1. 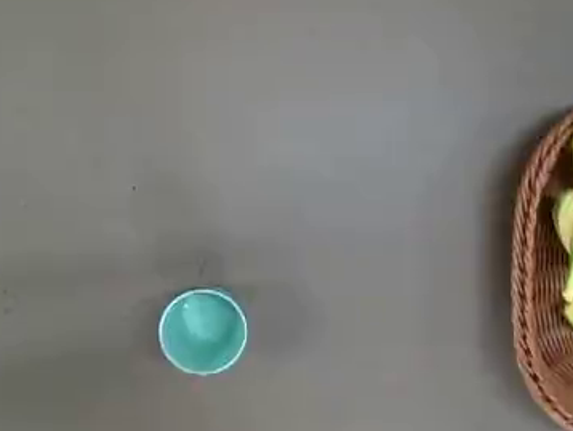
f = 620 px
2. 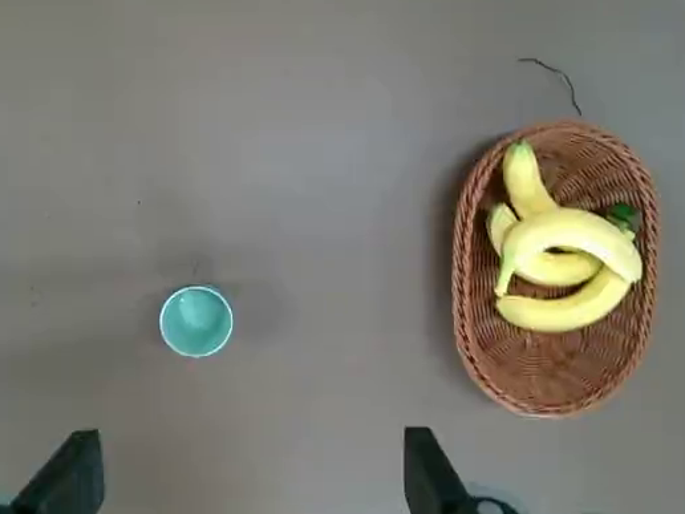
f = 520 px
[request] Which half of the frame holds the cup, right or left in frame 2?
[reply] left
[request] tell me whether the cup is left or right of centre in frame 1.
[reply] left
